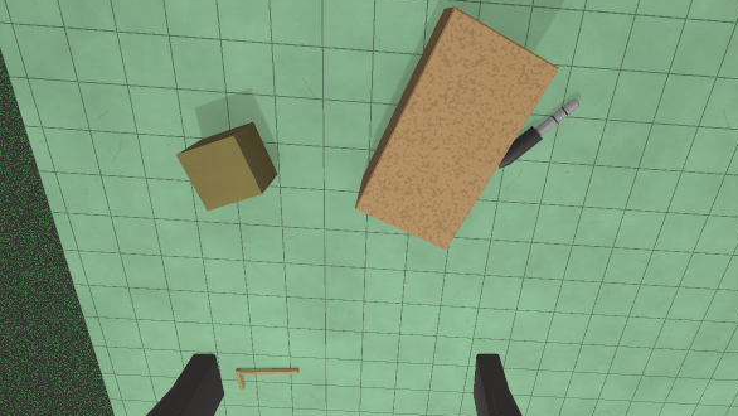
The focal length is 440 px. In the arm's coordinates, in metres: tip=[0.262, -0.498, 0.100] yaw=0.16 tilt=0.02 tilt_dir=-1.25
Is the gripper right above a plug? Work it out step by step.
Plug: pixel (535, 134)
Spot straight below the gripper: (374, 202)
Gap right in the image ≈ 0.103 m
Gap up in the image ≈ 0.027 m
Image right, in the arm's axes = (cos(yaw), sin(yaw)) = (cos(0.16), sin(0.16)) = (0.987, 0.159)
Image up, in the arm's axes = (-sin(yaw), cos(yaw)) = (-0.159, 0.987)
Move = gap right × image right + gap up × image up = 0.103 × (0.987, 0.159) + 0.027 × (-0.159, 0.987) = (0.097, 0.043) m
Goal = tip + move = (0.262, -0.498) + (0.097, 0.043) = (0.359, -0.455) m
Distance to move = √(0.097² + 0.043²) = 0.106 m
Lined up (within 0.02 m)? 0.106 ≥ 0.02, so no
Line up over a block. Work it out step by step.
Block: pixel (228, 167)
Spot straight below the gripper: (374, 202)
Gap right in the image ≈ -0.089 m
Gap up in the image ≈ 0.014 m
Image right, in the arm's axes = (cos(yaw), sin(yaw)) = (cos(0.16), sin(0.16)) = (0.987, 0.159)
Image up, in the arm's axes = (-sin(yaw), cos(yaw)) = (-0.159, 0.987)
Move = gap right × image right + gap up × image up = -0.089 × (0.987, 0.159) + 0.014 × (-0.159, 0.987) = (-0.090, 0.000) m
Goal = tip + move = (0.262, -0.498) + (-0.090, 0.000) = (0.172, -0.498) m
Distance to move = √((-0.090)² + 0.000²) = 0.090 m
Lined up already (within 0.02 m)? 0.090 ≥ 0.02, so no
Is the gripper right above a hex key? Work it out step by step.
Hex key: pixel (262, 372)
Spot straight below the gripper: (374, 202)
Gap right in the image ≈ -0.106 m
Gap up in the image ≈ -0.181 m
Image right, in the arm's axes = (cos(yaw), sin(yaw)) = (cos(0.16), sin(0.16)) = (0.987, 0.159)
Image up, in the arm's axes = (-sin(yaw), cos(yaw)) = (-0.159, 0.987)
Move = gap right × image right + gap up × image up = -0.106 × (0.987, 0.159) + (-0.181) × (-0.159, 0.987) = (-0.076, -0.196) m
Goal = tip + move = (0.262, -0.498) + (-0.076, -0.196) = (0.186, -0.694) m
Distance to move = √((-0.076)² + (-0.196)²) = 0.210 m
Lined up (within 0.02 m)? 0.210 ≥ 0.02, so no
